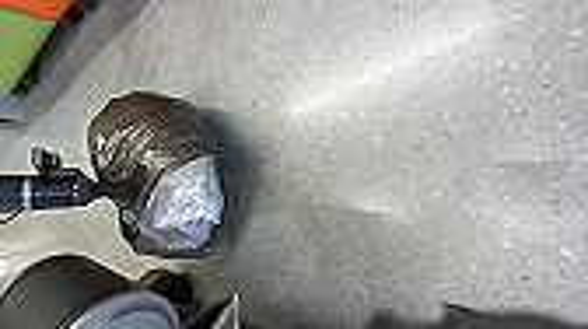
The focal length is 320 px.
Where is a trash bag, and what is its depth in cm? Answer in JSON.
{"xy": [152, 141], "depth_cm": 54.2}
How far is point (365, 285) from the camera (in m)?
0.503
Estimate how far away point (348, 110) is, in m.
0.522
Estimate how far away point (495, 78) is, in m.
0.402
